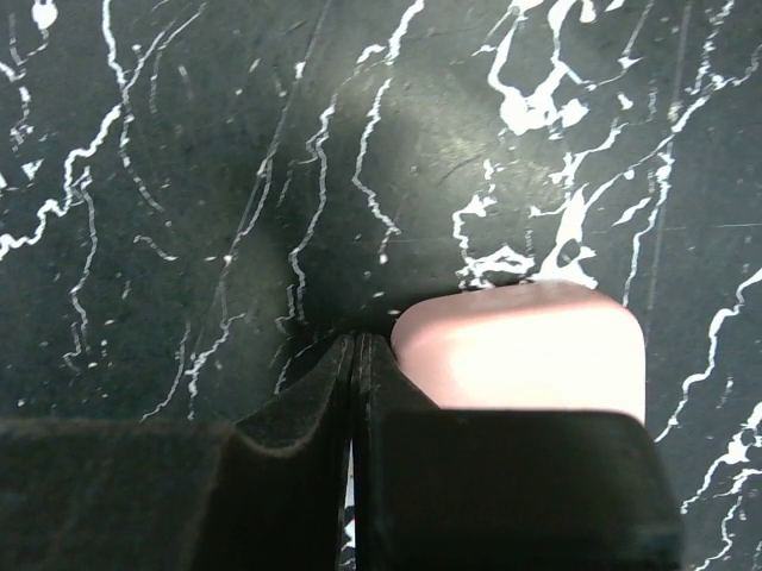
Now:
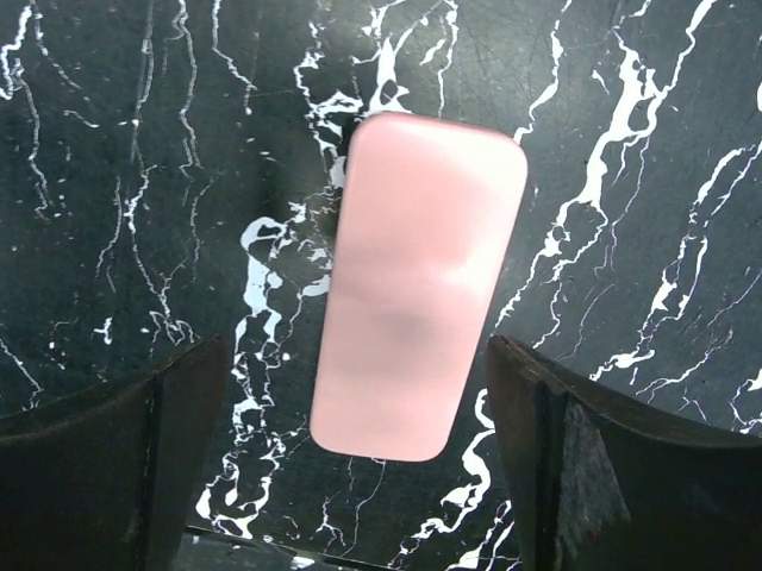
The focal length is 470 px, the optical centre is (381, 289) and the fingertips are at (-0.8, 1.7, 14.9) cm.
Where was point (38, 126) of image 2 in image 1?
[94, 251]
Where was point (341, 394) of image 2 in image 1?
out of view
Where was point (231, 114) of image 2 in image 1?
[359, 261]
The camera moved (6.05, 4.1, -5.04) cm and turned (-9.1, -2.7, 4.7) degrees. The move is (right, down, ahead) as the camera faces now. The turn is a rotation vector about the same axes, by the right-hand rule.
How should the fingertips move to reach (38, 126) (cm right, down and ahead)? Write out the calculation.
Same point in image 1: (94, 251)
Lens distortion: small
Without the rotation = (94, 251) rotated by (9.1, 2.7, -4.7) degrees = (113, 199)
Disparity in x = 113 − 38 = 75 px
Pixels from centre = 113 − 381 = -268 px
Depth = (focal length × move right − pixels from centre × move ahead) / disparity = (470 × 6.05 − (-268) × (-5.04)) / 75 = (2843.5 − 1350.72) / 75 = 1492.78 / 75 = 19.9 cm
Right of the camera ≈ -14.8 cm
Down from the camera ≈ -7.0 cm
Offset = (right, down, depth) − fingertips = (-14.8, -7.0, 19.9) − (-0.8, 1.7, 14.9) = (-14.0, -8.7, 5.0) cm
Would closing now pinch that exact spot? no
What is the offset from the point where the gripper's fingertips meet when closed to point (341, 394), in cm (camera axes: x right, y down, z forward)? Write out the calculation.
Same point in image 1: out of view, so can't triangulate
Depth ≈ 21.6 cm
Right of the camera = (x − centre x) × depth / focal length = (341 − 381) × 21.6 / 470 = -1.8 cm
Down from the camera = (y − centre y) × depth / focal length = (394 − 289) × 21.6 / 470 = 4.8 cm
Offset = (right, down, depth) − fingertips = (-1.8, 4.8, 21.6) − (-0.8, 1.7, 14.9) = (-1.0, 3.1, 6.7) cm
Would closing now pinch that exact spot? no
